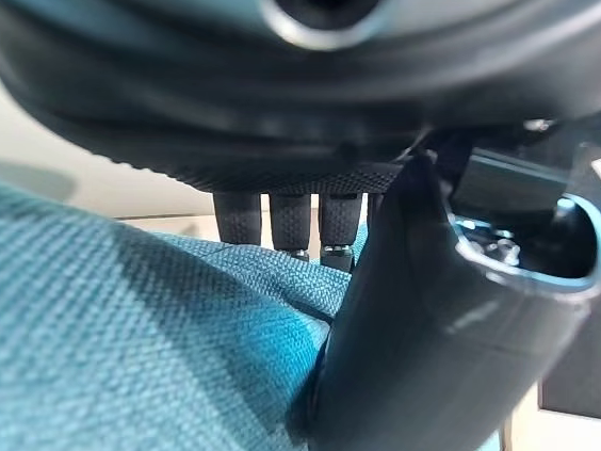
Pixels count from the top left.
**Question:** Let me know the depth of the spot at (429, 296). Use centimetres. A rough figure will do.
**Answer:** ~6 cm.

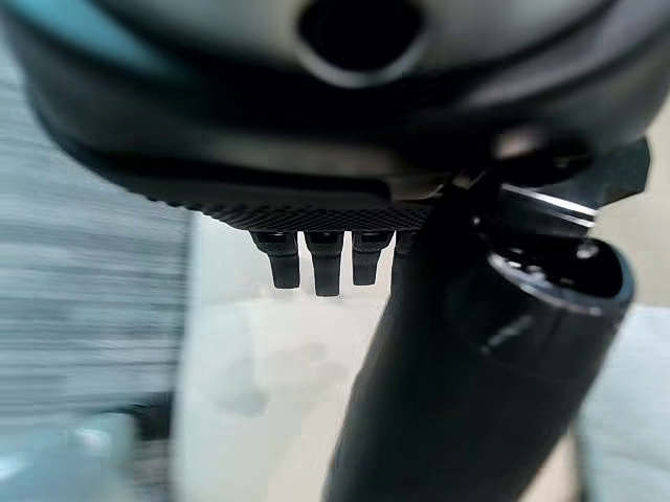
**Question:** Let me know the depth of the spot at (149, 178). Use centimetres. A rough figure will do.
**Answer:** ~7 cm.

